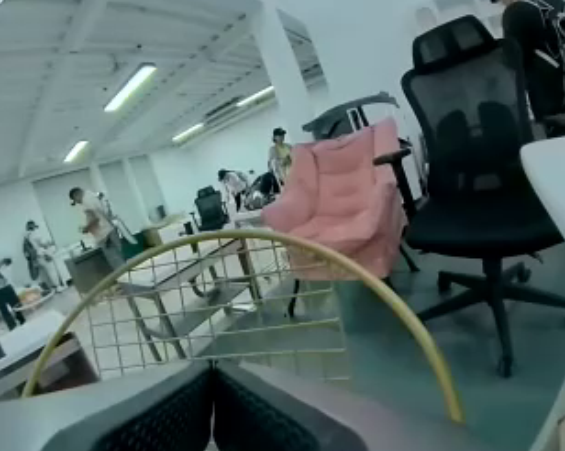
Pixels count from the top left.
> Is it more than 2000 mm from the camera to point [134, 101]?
yes
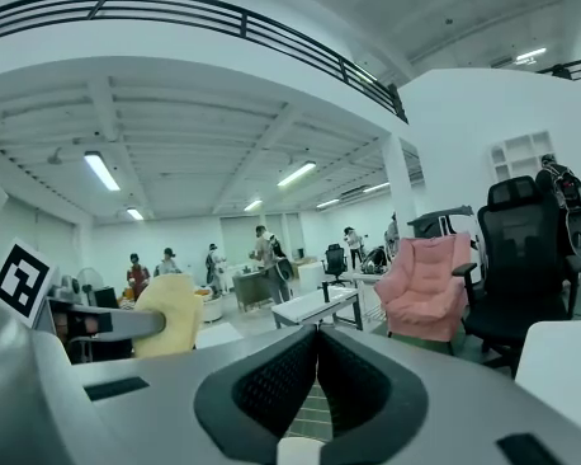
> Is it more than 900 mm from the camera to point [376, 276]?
yes
